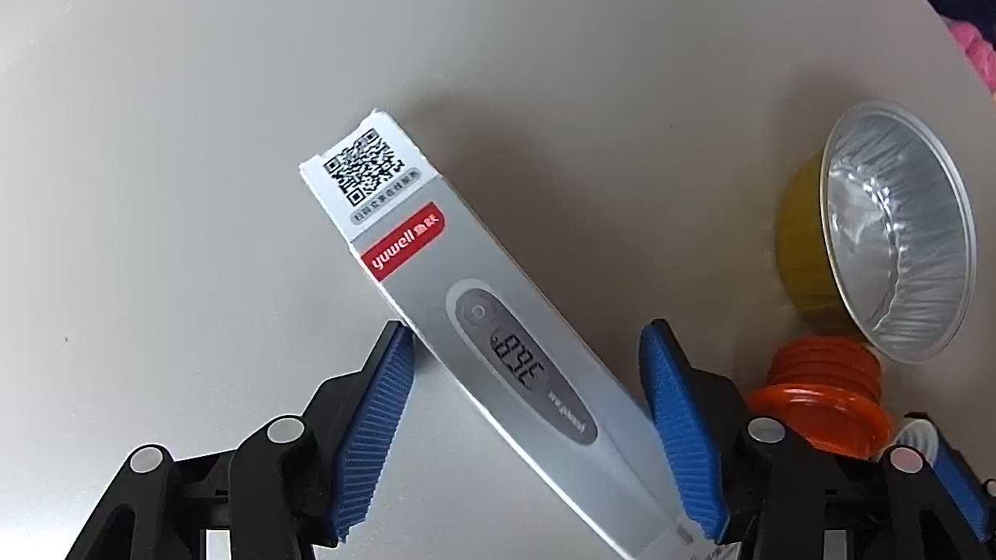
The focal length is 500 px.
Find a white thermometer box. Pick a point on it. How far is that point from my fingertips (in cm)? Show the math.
Where the fingertips would meet: pixel (528, 351), depth ≈ 13.1 cm
White thermometer box: pixel (529, 372), depth ≈ 10.1 cm
Forward = object depth - fingertip depth = 10.1 - 13.1 = -3.0 cm
Right of the fingertips ≈ 0.0 cm
Down from the fingertips ≈ -0.3 cm
Distance = sqrt(forward^2 + right^2 + down^2) = sqrt((-3.0)^2 + 0.0^2 + (-0.3)^2) = 3.0 cm
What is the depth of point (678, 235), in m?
0.14
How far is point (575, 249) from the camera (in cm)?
13.8
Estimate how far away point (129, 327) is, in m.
0.11
